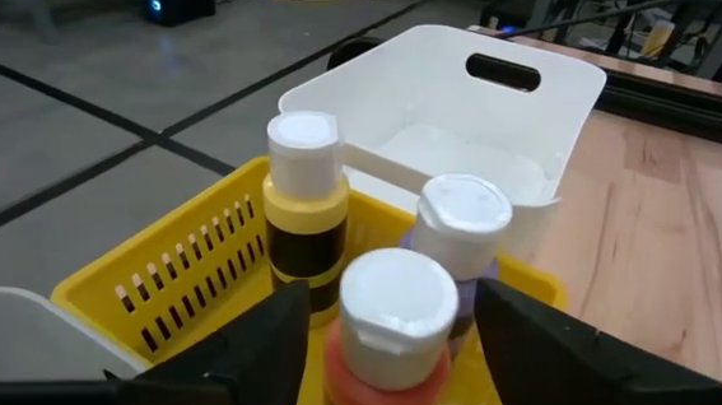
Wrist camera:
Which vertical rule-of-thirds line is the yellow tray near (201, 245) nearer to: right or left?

left

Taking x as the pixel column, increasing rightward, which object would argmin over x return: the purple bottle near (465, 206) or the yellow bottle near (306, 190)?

the yellow bottle

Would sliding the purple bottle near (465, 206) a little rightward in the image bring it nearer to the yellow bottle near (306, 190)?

no

